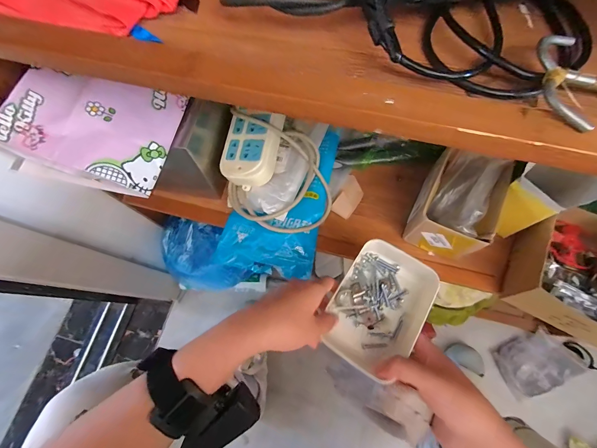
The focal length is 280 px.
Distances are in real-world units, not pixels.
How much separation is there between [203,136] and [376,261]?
0.983 feet

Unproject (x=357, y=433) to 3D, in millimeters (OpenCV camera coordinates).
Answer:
(131, 470, 629)

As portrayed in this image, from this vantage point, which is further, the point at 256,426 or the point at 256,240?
the point at 256,426

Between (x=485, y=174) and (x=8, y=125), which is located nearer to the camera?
(x=8, y=125)

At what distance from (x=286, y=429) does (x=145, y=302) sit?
48.6 cm

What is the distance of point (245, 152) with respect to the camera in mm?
396

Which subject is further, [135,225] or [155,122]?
[135,225]

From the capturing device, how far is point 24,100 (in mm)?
270

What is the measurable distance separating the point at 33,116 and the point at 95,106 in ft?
0.18

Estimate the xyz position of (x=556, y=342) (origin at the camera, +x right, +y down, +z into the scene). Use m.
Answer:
(0.584, 0.268, 0.637)

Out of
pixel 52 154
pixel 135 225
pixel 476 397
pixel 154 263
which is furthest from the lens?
pixel 154 263

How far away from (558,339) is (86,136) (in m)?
0.94

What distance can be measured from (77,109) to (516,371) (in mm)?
906

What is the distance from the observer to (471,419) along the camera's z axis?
0.24 m

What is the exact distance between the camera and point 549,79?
133 millimetres

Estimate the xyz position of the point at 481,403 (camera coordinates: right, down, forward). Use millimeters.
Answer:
(155, 152, 238)

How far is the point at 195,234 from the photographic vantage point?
55.3cm

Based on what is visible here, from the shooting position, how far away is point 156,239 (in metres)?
0.57

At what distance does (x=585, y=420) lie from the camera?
61.0 cm

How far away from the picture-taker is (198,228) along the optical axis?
552mm

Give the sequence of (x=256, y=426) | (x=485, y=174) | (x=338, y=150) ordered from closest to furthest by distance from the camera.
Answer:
(x=485, y=174) → (x=338, y=150) → (x=256, y=426)

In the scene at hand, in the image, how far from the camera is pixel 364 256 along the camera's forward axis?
1.149 feet

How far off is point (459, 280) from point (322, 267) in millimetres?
197
